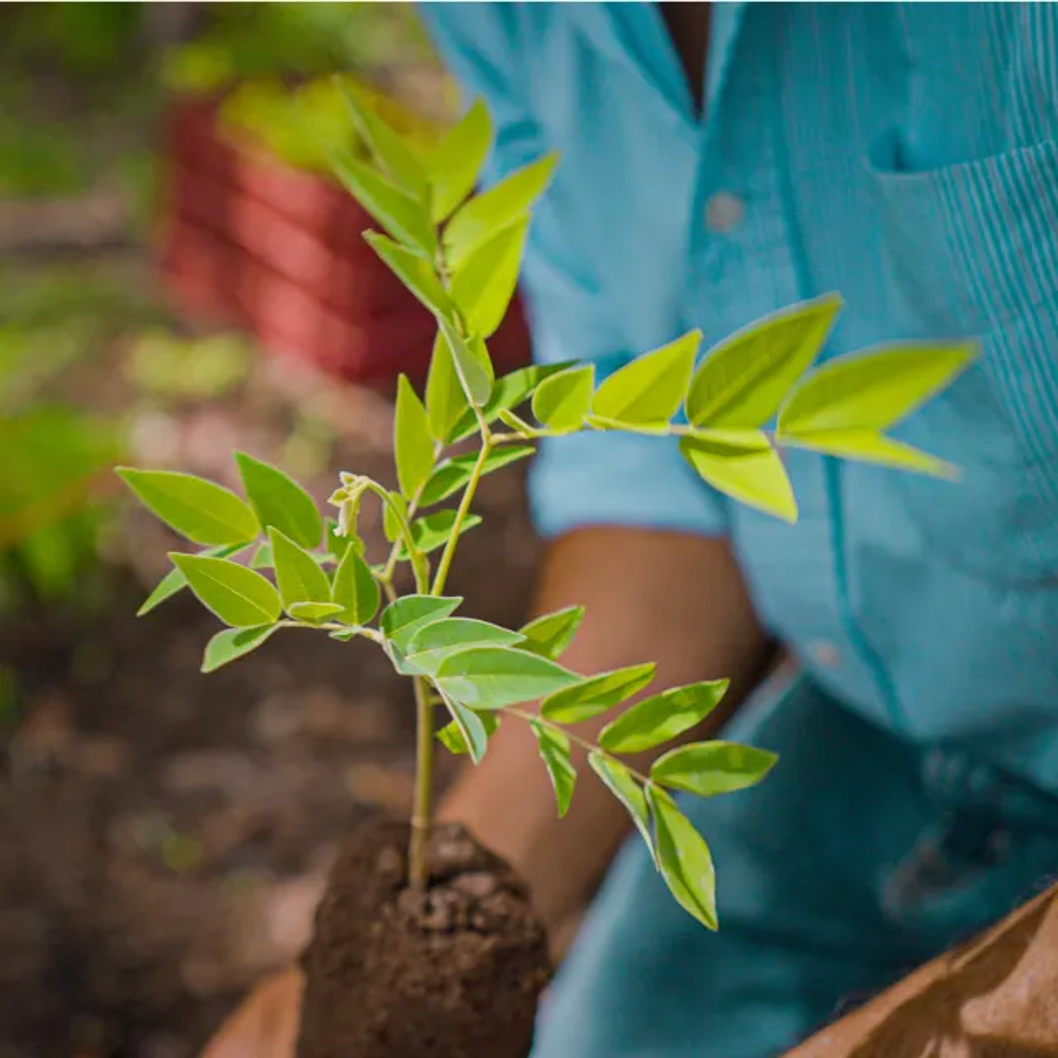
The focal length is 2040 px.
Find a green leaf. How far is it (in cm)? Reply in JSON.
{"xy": [872, 389], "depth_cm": 53.1}
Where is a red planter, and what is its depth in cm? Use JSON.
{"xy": [290, 262], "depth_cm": 210.4}
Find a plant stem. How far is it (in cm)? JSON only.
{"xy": [422, 789], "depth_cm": 69.0}
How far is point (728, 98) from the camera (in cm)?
84.2
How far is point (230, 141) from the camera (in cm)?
216.9
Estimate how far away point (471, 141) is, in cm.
62.0
